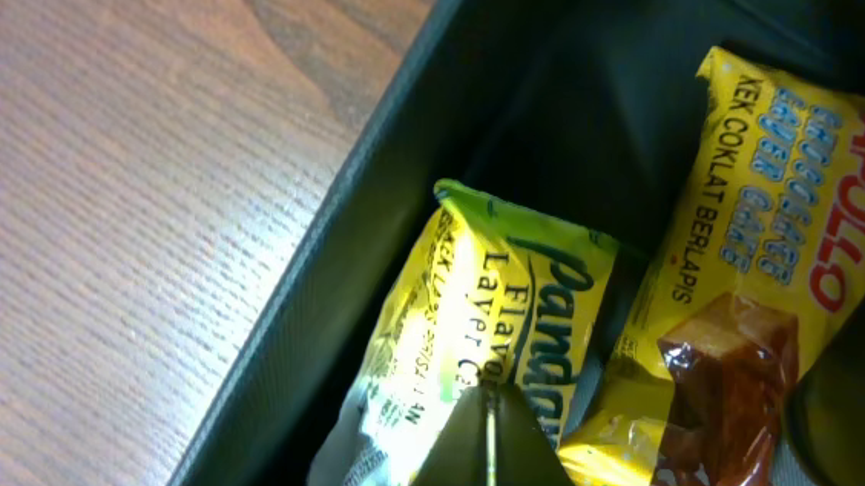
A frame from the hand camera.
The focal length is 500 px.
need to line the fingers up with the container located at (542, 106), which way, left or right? Right
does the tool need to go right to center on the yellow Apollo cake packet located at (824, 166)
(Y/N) Y
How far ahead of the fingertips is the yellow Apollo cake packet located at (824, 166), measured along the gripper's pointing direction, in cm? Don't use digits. Two centimetres
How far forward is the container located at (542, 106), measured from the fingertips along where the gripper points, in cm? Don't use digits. Five centimetres
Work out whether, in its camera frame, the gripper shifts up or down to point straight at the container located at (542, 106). Up
